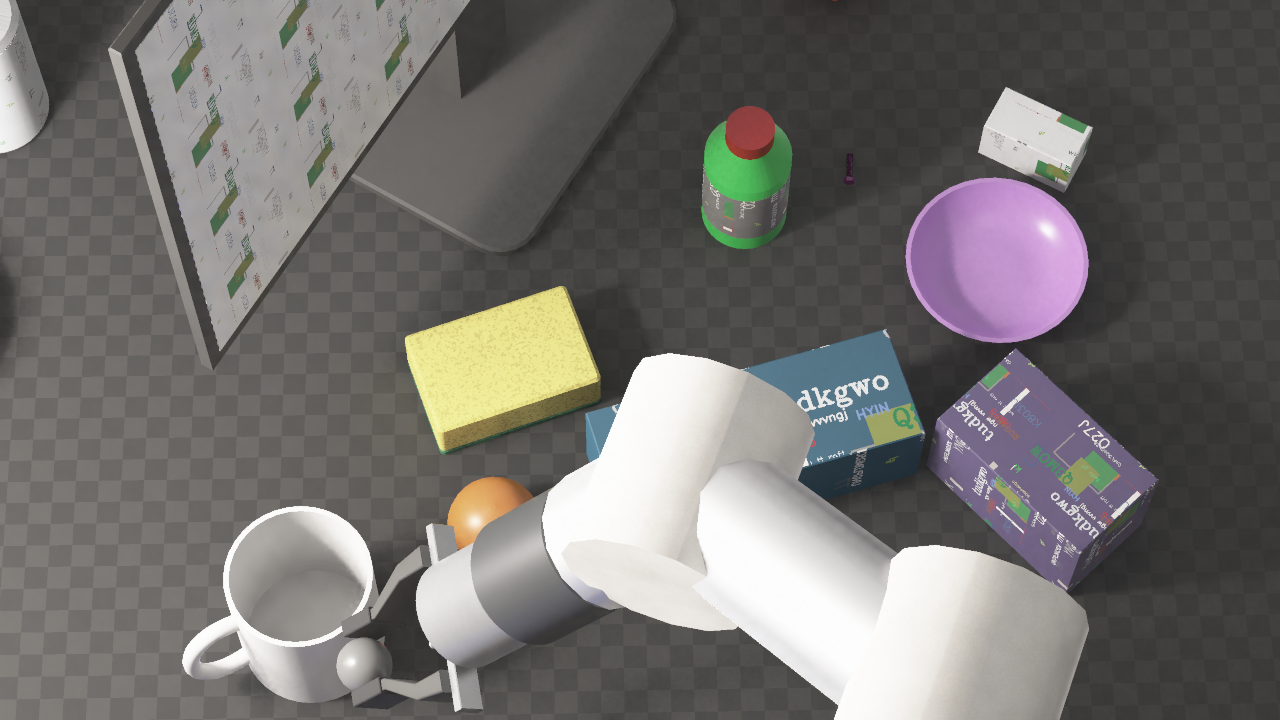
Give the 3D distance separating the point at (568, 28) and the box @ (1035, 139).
0.31 meters
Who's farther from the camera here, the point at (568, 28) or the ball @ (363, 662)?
The point at (568, 28)
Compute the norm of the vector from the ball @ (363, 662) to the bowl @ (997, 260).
0.52 meters
